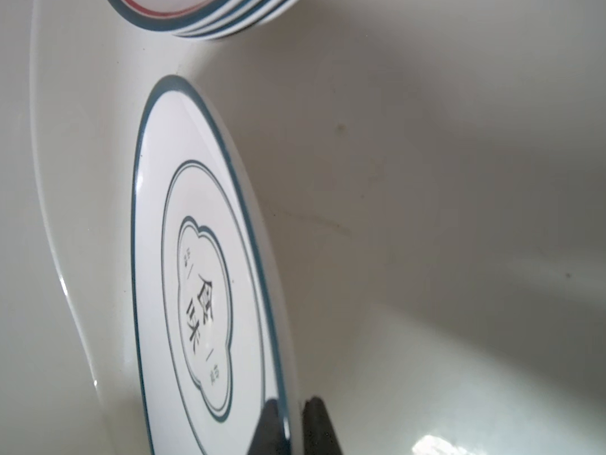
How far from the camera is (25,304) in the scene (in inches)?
8.03

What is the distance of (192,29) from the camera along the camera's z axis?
0.401ft

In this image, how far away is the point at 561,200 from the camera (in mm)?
88

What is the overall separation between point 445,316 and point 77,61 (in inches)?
8.06

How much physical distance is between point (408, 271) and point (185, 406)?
0.415 feet

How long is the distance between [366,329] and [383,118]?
0.062 metres

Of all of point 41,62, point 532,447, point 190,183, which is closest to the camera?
point 532,447

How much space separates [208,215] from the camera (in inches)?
5.52

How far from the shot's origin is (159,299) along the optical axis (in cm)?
19.1

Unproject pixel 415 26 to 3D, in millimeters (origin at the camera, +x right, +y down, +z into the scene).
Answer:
(31, -52, 101)

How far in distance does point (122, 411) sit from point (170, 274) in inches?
4.63

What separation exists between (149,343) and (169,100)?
4.88 inches

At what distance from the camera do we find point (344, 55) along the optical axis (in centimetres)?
11.8

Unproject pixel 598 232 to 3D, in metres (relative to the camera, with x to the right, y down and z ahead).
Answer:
(0.065, 0.001, 0.085)

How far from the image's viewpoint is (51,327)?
8.47 inches

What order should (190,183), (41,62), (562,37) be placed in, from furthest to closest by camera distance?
(41,62)
(190,183)
(562,37)

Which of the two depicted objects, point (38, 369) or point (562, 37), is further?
point (38, 369)

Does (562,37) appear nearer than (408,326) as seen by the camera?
Yes

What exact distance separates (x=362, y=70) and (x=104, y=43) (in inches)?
6.06

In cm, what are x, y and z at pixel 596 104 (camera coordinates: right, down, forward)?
(6.2, -2.5, 8.0)

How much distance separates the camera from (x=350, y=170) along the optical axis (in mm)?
121

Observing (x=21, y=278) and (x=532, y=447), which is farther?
(x=21, y=278)

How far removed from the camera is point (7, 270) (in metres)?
0.195
